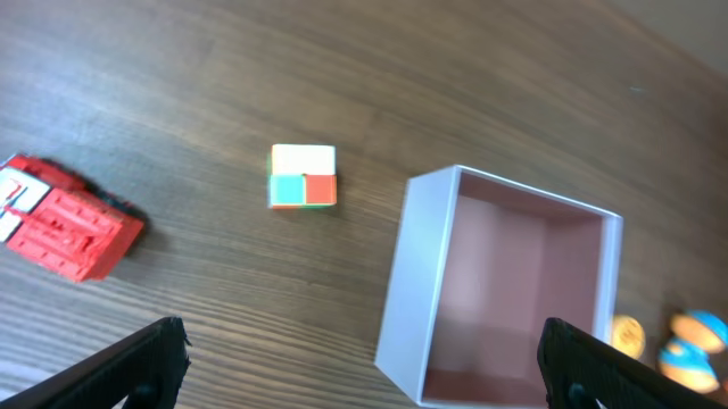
Moving straight along its axis, the tool tip reaches the level of the red toy vehicle after 13 centimetres.
Depth-wise, along the approach, the colour cube near [302, 177] lies in front of the fingers by 21 centimetres.
Relative to the end effector, the red toy vehicle falls on the left.
